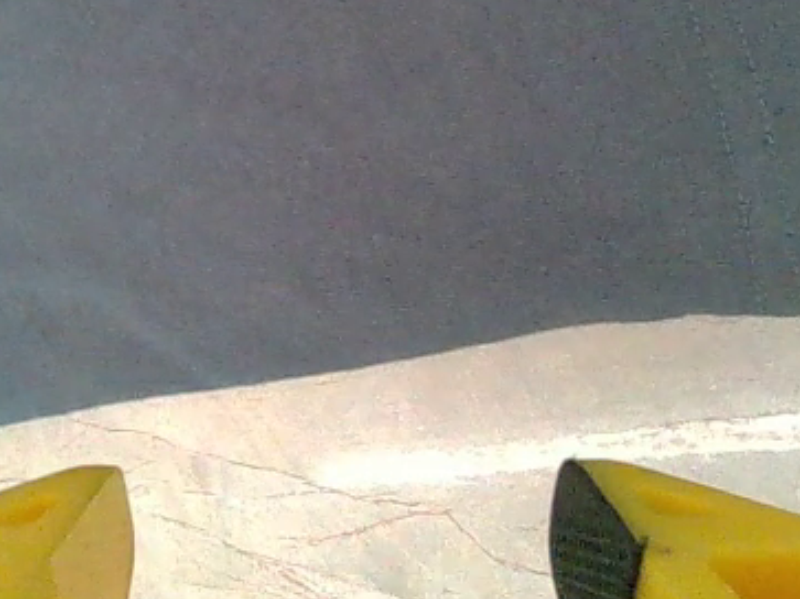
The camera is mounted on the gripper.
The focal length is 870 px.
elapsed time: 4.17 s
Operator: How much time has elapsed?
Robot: The elapsed time is 4.17 s.
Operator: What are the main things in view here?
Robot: grey fabric, pale veined surface, yellow gripper fingers
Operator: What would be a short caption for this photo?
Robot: Gripper approaching grey cloth
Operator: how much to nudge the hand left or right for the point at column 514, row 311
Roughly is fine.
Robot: 4 centimetres right
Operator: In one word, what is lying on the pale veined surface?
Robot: fabric
